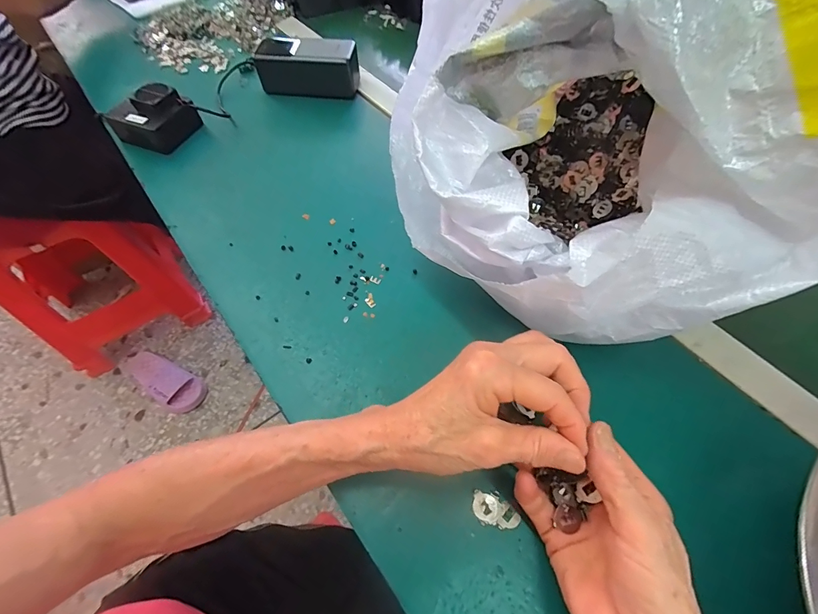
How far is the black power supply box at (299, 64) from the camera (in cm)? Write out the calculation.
Edge pixels: (253, 63), (359, 70)
True size ≈ 14.0 cm
Size in pixels = √((359 - 253)² + (70 - 63)²) = 106 px
Focal length ≈ 380 px
Depth = focal length · true size / size in pixels = 380 · 14.0 / 106 = 50.2 cm
